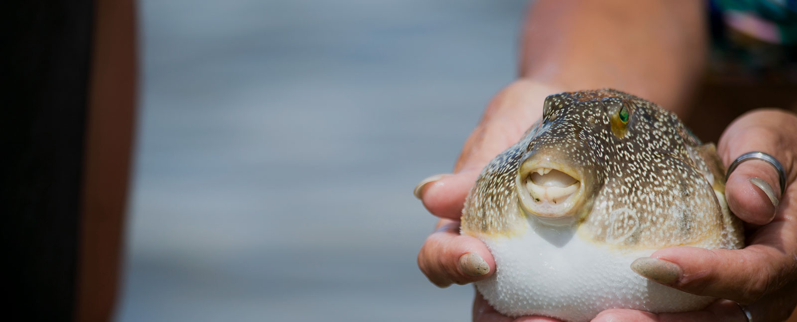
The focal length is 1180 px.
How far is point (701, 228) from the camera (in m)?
0.406
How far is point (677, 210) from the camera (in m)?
0.401
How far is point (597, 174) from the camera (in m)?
0.397
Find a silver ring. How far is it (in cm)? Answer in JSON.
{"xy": [763, 159], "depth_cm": 43.9}
